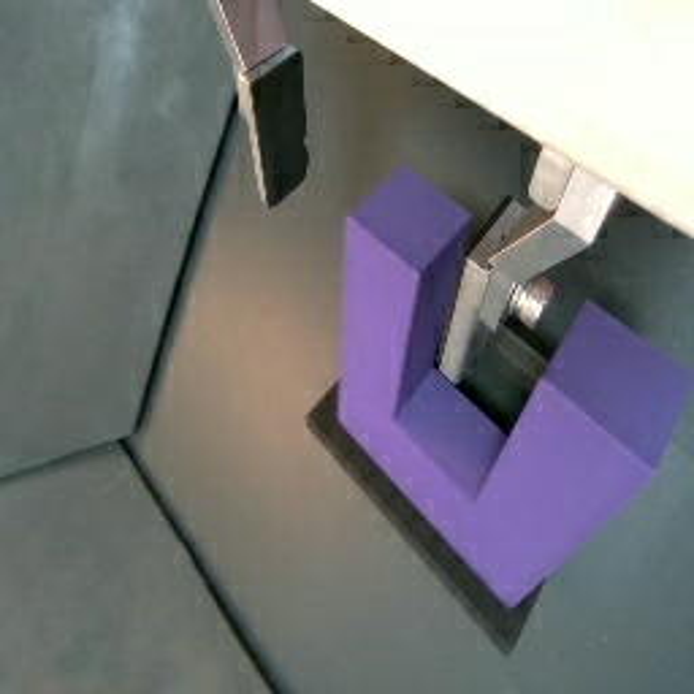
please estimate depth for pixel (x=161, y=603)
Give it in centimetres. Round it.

30 centimetres

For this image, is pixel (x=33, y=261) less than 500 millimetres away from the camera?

Yep

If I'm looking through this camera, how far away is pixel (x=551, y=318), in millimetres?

193 millimetres

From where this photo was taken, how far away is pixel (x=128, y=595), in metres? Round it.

0.30 metres

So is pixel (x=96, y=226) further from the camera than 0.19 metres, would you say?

Yep

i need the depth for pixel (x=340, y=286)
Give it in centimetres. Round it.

25 centimetres

